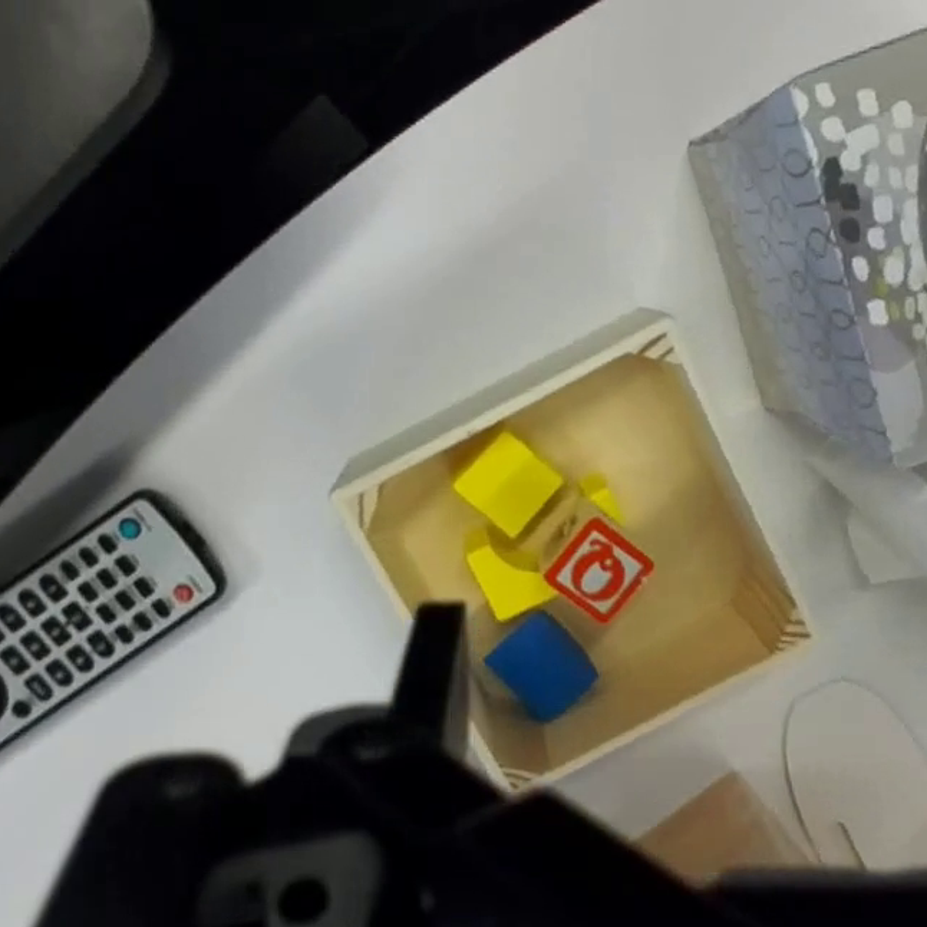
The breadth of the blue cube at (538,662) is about 38mm.
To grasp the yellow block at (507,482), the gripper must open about 29mm.
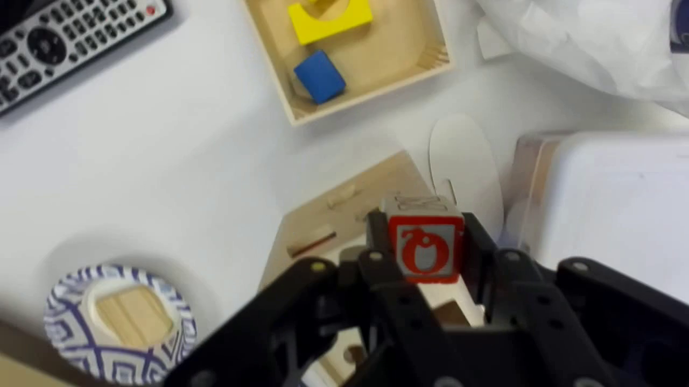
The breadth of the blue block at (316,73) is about 28mm.
